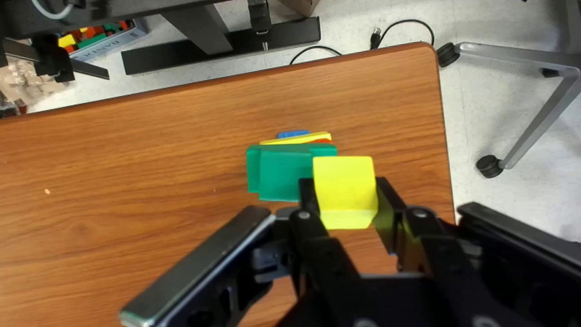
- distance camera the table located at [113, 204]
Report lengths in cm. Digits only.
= 34.6
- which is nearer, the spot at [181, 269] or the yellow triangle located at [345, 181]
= spot at [181, 269]
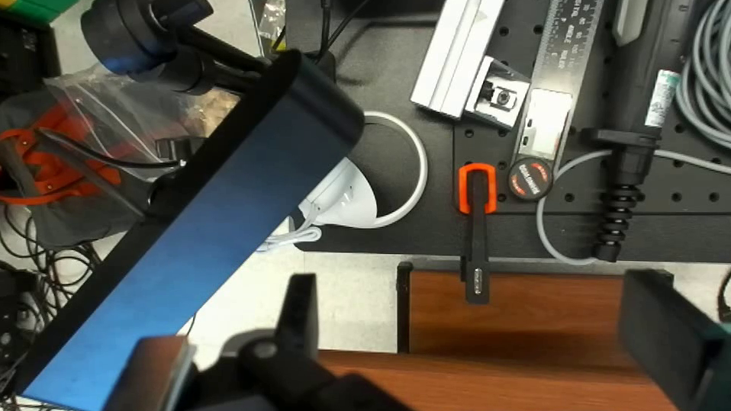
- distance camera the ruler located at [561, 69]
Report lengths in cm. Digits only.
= 42.1
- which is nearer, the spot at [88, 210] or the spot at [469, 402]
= spot at [469, 402]
